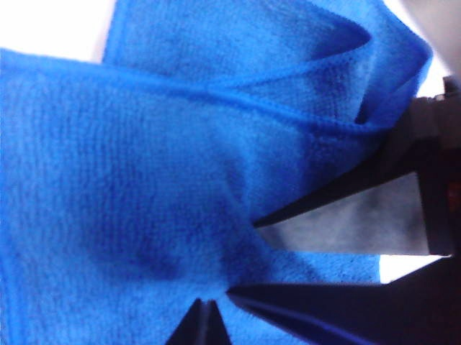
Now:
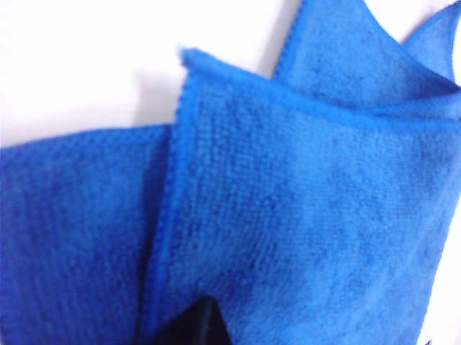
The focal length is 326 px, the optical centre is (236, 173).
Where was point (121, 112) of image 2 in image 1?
out of view
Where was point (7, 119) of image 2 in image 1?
out of view
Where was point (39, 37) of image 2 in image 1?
out of view
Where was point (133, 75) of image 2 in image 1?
out of view
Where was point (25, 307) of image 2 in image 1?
out of view
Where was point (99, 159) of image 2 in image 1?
out of view
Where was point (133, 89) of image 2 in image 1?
out of view
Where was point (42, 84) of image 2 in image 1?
out of view
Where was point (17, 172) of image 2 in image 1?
out of view
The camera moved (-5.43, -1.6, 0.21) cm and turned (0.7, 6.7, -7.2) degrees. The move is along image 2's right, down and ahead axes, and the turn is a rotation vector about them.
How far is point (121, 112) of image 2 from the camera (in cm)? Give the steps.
Match in image 1: out of view, so can't triangulate
Estimated depth ≈ 8.0 cm
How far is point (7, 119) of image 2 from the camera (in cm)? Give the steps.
Match in image 1: out of view, so can't triangulate
Estimated depth ≈ 6.6 cm
